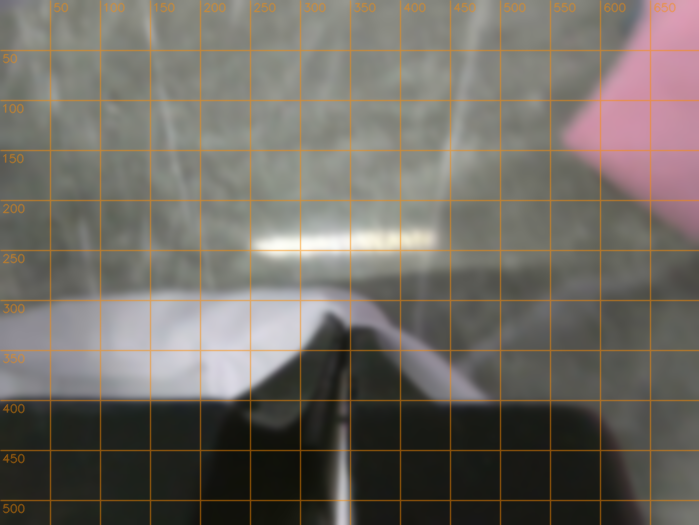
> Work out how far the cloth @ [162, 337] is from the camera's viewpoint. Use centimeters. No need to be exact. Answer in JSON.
{"value_cm": 31}
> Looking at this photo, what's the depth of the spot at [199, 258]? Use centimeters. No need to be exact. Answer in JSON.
{"value_cm": 30}
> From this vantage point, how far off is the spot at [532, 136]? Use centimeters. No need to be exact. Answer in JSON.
{"value_cm": 22}
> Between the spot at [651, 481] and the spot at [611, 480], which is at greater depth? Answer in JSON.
{"value": "spot at [651, 481]"}
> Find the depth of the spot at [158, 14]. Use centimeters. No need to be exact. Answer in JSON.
{"value_cm": 30}
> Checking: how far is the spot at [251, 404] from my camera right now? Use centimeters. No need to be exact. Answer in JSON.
{"value_cm": 7}
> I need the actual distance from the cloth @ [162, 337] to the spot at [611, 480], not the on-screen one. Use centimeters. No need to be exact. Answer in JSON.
{"value_cm": 31}
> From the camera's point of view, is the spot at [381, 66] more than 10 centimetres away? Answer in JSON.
{"value": true}
